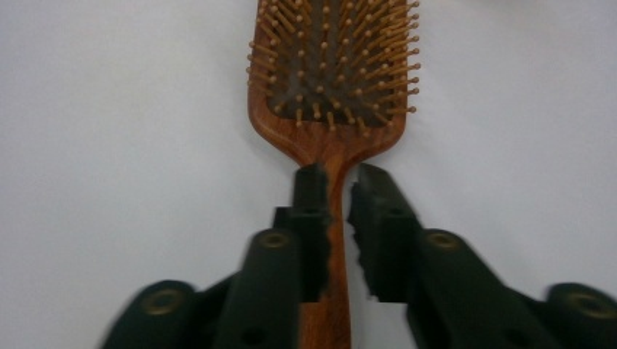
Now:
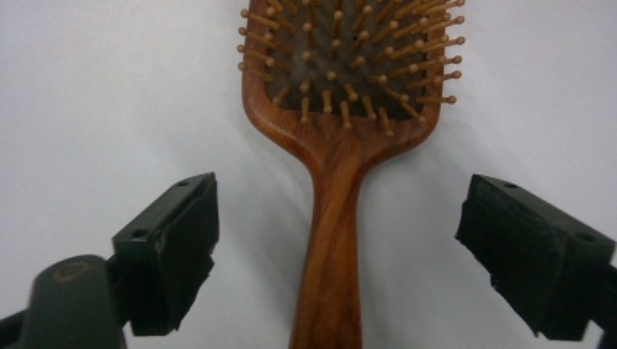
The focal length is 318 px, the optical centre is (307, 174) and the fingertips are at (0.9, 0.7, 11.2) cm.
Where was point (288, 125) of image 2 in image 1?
[285, 131]
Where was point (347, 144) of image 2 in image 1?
[332, 145]
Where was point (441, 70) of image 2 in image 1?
[405, 87]
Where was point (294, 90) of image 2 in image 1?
[290, 103]
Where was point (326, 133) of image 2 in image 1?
[316, 136]
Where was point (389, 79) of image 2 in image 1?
[364, 93]
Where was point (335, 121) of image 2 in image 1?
[323, 128]
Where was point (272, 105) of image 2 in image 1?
[272, 114]
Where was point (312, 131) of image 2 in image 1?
[304, 135]
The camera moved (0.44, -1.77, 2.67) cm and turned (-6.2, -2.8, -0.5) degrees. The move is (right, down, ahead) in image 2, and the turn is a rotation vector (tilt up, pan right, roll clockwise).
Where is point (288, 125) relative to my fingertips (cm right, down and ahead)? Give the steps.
Same point in image 1: (285, 131)
Lens distortion: small
With the camera's turn undone = (285, 131) rotated by (6.2, 2.8, 0.5) degrees = (301, 95)
Parallax in y = 95 - 125 = -30 px
Pixels from centre = 95 - 174 = -79 px
Depth = (focal length * move down - pixels from centre * move ahead) / parallax = (318 * (-1.77) - (-79) * 2.67) / (-30) = (-562.86 - (-210.93)) / (-30) = -351.93 / (-30) = 11.7 cm
Right of the camera = (x - centre x) * depth / focal length = (288 - 307) * 11.7 / 318 = -0.7 cm
Down from the camera = (y - centre y) * depth / focal length = (125 - 174) * 11.7 / 318 = -1.8 cm
Offset = (right, down, depth) - fingertips = (-0.7, -1.8, 11.7) - (0.9, 0.7, 11.2) = (-1.6, -2.5, 0.5) cm
Between the fingers? no
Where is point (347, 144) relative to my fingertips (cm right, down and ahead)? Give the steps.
Same point in image 1: (332, 145)
Lens distortion: small
With the camera's turn undone = (332, 145) rotated by (6.2, 2.8, 0.5) degrees = (349, 110)
Parallax in y = 110 - 144 = -34 px
Pixels from centre = 110 - 174 = -64 px
Depth = (focal length * move down - pixels from centre * move ahead) / parallax = (318 * (-1.77) - (-64) * 2.67) / (-34) = (-562.86 - (-170.88)) / (-34) = -391.98 / (-34) = 11.5 cm
Right of the camera = (x - centre x) * depth / focal length = (347 - 307) * 11.5 / 318 = 1.4 cm
Down from the camera = (y - centre y) * depth / focal length = (144 - 174) * 11.5 / 318 = -1.1 cm
Offset = (right, down, depth) - fingertips = (1.4, -1.1, 11.5) - (0.9, 0.7, 11.2) = (0.5, -1.8, 0.3) cm
Between the fingers? maybe
